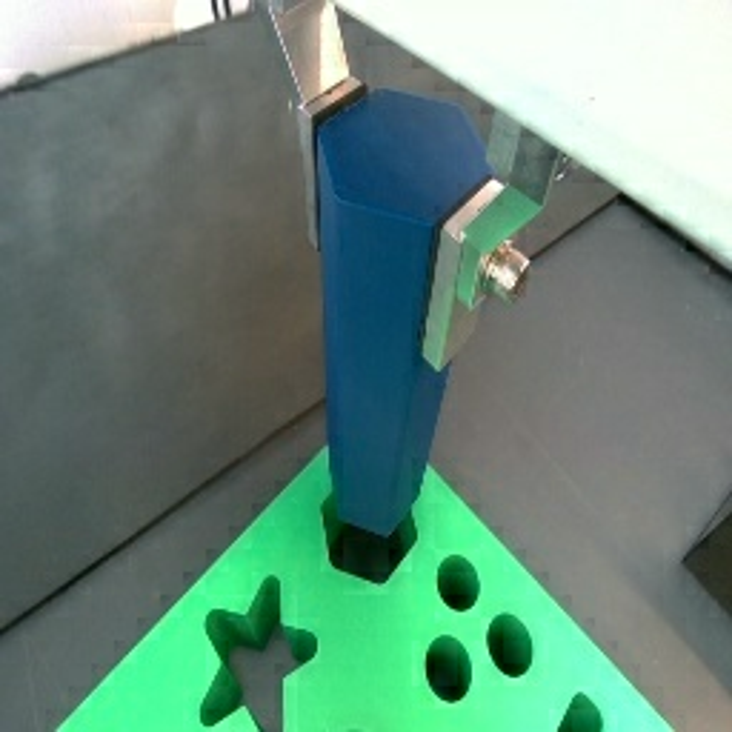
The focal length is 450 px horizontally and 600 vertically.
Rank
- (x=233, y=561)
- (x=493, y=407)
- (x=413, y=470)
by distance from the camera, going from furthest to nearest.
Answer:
(x=493, y=407), (x=233, y=561), (x=413, y=470)

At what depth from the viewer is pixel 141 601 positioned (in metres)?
0.27

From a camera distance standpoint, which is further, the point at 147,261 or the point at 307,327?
the point at 307,327

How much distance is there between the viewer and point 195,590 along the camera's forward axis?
0.23m

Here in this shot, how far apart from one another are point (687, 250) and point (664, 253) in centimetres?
2.2

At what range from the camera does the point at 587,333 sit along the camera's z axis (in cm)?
38.0

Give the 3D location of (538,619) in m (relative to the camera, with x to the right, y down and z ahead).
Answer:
(0.090, 0.092, 0.219)

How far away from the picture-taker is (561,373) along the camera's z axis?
359 mm

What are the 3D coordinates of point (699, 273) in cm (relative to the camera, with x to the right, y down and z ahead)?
(32.2, -6.8, 41.8)

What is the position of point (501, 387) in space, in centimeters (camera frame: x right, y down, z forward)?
(11.4, 1.1, 35.2)

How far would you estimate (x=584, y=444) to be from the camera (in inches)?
12.84

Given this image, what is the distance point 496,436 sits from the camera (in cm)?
33.0

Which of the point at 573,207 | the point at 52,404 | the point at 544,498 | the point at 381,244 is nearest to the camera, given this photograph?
the point at 381,244

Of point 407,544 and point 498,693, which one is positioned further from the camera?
point 407,544

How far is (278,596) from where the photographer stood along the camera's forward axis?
249 millimetres

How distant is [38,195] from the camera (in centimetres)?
25.8

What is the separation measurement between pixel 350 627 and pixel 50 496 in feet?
0.63

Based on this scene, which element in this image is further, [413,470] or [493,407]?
[493,407]

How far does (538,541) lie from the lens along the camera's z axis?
29.1 centimetres

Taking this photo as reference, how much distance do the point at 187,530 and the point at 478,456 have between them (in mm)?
205

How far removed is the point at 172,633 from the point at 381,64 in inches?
12.64

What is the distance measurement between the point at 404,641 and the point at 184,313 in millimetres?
203

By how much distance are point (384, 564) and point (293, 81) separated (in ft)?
0.72
